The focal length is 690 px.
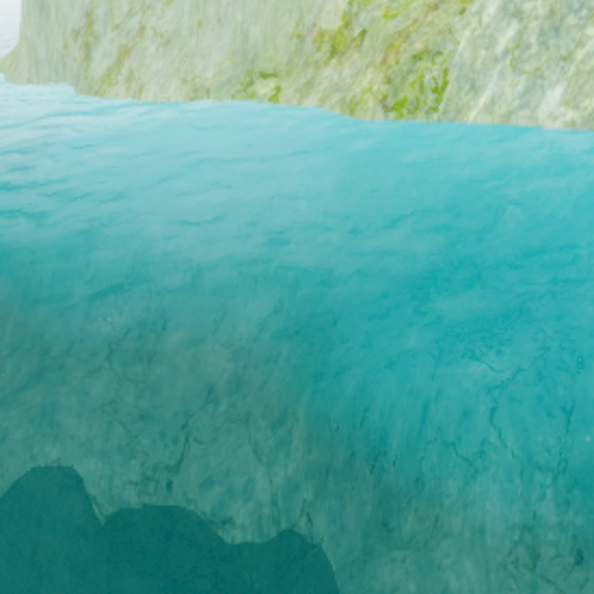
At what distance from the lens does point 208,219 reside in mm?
19159

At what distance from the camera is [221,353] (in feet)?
57.0

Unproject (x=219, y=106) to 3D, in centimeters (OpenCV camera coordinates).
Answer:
(-211, -529, 2142)

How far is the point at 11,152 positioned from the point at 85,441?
52.7 ft

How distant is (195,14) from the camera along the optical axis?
75.4 ft

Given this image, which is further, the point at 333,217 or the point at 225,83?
the point at 225,83

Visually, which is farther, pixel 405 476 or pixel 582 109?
pixel 582 109

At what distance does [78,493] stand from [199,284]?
6017 mm

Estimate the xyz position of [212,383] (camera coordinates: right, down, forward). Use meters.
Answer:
(-1.98, 2.19, 16.93)

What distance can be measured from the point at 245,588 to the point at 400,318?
6917 mm

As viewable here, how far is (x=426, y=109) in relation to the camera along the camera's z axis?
16614mm

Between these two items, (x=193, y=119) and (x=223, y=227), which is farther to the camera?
(x=193, y=119)

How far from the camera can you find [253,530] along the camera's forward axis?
1480cm

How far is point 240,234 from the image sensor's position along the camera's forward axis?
18.4 meters

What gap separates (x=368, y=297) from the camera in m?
14.6

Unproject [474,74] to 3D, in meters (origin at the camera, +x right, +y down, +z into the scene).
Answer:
(4.06, -4.87, 16.15)

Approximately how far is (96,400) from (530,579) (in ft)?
37.6

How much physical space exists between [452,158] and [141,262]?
28.7 ft

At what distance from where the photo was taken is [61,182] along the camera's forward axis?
2317 centimetres

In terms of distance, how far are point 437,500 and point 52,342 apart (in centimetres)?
1214

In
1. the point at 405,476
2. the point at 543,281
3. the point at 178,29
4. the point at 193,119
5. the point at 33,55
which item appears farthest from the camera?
the point at 33,55

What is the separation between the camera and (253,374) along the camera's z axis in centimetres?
1619

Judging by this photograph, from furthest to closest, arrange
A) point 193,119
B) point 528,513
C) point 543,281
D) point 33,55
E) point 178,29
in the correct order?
point 33,55 → point 178,29 → point 193,119 → point 543,281 → point 528,513
